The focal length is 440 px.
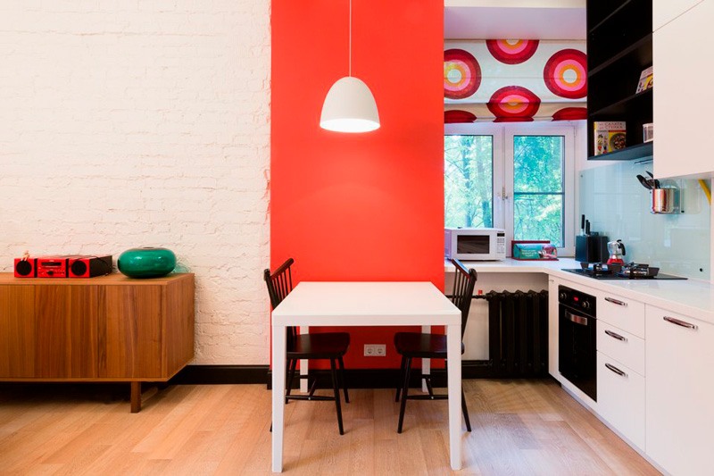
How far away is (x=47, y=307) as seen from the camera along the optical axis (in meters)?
2.58

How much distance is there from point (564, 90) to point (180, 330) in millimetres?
3341

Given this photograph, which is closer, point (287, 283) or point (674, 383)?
point (674, 383)

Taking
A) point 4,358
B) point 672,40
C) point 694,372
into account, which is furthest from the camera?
point 4,358

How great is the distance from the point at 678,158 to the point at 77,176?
3.59m

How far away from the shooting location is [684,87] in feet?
6.64

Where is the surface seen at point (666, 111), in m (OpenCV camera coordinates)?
(1.52, -0.62, 2.14)

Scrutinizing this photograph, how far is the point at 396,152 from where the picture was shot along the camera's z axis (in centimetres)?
294

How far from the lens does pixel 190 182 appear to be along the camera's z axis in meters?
3.03

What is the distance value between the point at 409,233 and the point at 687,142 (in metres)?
1.56

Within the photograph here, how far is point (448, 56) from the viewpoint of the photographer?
3.45m

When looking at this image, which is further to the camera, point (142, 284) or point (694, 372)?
point (142, 284)

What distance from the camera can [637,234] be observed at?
288cm

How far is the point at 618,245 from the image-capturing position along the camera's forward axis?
2.80 metres

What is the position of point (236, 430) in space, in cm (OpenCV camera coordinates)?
(-66, 106, 240)

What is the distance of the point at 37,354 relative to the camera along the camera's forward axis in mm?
2588

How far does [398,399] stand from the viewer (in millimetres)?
2760

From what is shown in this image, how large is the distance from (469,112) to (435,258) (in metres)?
1.30

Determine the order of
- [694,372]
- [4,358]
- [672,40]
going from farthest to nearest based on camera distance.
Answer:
[4,358], [672,40], [694,372]

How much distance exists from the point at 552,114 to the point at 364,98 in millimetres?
1901

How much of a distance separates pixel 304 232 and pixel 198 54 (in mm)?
1443

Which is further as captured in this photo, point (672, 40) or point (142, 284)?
point (142, 284)

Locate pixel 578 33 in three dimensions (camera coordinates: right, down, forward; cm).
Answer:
(170, -157, 334)
